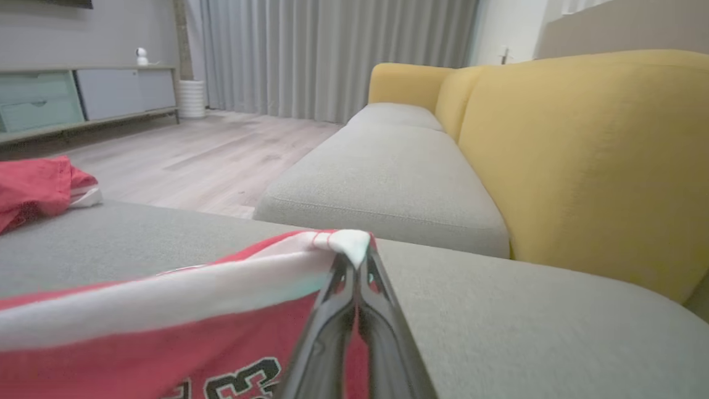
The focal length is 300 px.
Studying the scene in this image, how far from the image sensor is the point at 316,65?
3.678 metres

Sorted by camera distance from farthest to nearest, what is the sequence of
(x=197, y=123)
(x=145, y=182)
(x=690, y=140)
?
(x=197, y=123), (x=145, y=182), (x=690, y=140)

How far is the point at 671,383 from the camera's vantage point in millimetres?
237

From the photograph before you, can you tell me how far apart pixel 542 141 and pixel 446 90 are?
1.780m

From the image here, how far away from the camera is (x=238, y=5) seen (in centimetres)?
357.3

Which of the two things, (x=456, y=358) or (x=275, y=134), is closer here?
(x=456, y=358)

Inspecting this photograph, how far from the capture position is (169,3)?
10.326 feet

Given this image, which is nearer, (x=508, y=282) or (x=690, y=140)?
(x=508, y=282)

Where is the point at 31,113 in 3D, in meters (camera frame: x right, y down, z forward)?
(-1.868, -0.503, 1.729)

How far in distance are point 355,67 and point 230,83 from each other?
61.10 inches

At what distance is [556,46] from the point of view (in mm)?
1396

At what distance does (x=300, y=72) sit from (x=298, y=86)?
0.156 metres

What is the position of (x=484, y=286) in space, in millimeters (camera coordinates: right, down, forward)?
(151, 101, 345)

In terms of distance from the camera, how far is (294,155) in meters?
2.286

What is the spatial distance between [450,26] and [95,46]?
10.637 feet

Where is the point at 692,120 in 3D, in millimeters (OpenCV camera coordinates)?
(488, -116, 430)

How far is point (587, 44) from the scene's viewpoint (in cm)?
113.0

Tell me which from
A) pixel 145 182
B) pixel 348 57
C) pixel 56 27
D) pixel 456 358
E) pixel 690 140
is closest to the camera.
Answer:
pixel 456 358

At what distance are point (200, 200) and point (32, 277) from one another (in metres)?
1.192

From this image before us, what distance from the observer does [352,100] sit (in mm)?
3733

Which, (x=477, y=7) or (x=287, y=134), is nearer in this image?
(x=287, y=134)

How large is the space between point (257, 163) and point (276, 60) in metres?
2.230

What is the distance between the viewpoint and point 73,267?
0.310 metres
